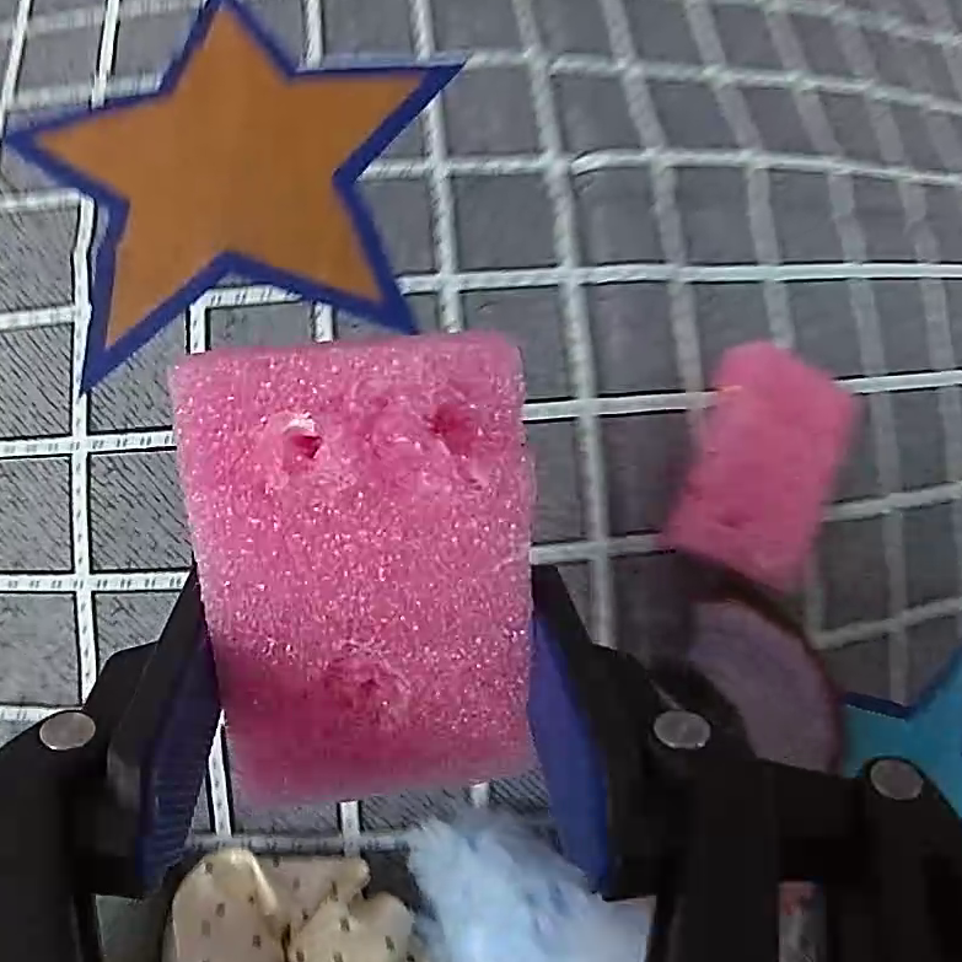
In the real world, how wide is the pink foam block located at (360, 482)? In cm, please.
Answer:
4.4cm
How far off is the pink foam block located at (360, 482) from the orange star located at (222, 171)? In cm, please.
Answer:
16.0cm
